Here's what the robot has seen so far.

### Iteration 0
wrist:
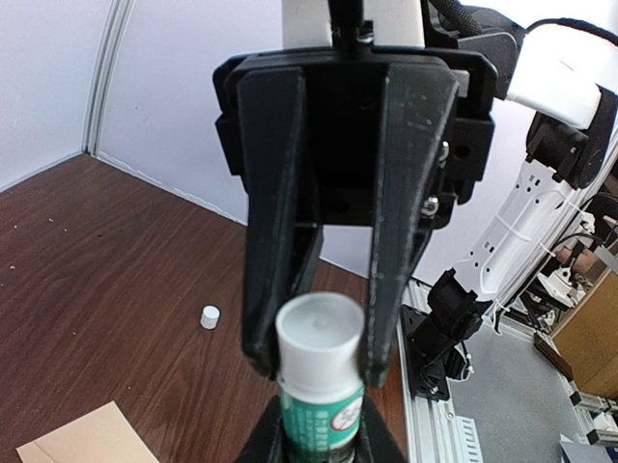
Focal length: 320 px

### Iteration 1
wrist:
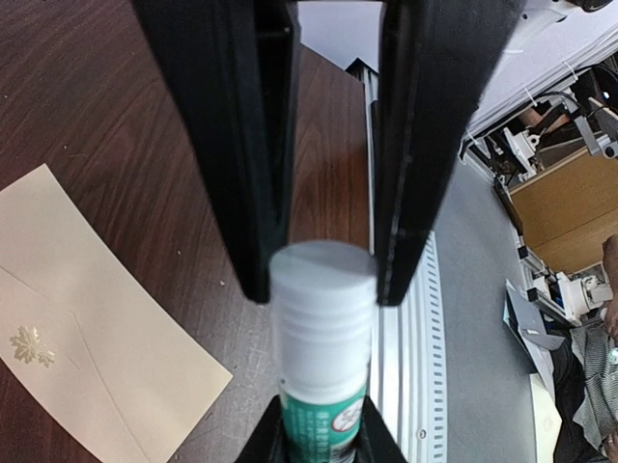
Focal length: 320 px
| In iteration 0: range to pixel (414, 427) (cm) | 36.3 |
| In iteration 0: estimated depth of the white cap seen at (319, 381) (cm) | 5.5 |
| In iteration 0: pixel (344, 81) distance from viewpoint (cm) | 8.7 |
